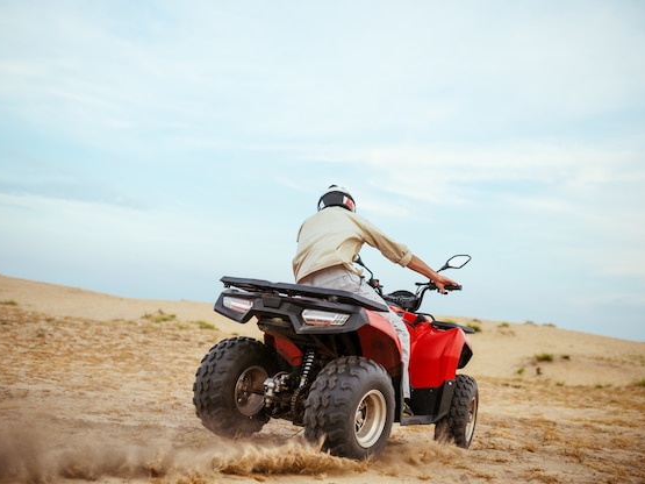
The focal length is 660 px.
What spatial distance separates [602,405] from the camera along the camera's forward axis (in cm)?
1299

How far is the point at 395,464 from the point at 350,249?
1811 mm

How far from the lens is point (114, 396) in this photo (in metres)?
8.29

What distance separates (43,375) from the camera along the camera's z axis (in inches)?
365

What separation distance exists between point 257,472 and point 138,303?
3074 centimetres

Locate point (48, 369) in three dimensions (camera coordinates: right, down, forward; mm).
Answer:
(-4174, 1938, 9952)

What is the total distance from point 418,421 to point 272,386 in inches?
57.9

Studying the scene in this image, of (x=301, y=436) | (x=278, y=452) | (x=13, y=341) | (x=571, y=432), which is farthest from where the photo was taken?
(x=13, y=341)

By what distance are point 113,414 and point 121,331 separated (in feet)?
34.2

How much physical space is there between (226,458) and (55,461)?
106cm

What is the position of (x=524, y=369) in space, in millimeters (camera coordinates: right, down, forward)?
(6784, 4273, 22098)

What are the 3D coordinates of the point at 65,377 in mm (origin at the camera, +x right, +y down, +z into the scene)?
(-3673, 1938, 9355)

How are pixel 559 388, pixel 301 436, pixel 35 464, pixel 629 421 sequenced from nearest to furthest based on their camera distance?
1. pixel 35 464
2. pixel 301 436
3. pixel 629 421
4. pixel 559 388

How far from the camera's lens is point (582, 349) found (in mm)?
27340

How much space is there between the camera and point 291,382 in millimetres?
5341

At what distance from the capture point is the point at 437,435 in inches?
258

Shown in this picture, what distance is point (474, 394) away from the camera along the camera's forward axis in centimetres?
683

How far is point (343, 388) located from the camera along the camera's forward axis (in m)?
4.65

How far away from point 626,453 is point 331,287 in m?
4.18

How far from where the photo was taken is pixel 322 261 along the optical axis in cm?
530

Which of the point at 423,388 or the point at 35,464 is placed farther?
the point at 423,388

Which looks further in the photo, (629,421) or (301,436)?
(629,421)

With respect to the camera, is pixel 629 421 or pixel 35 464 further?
pixel 629 421
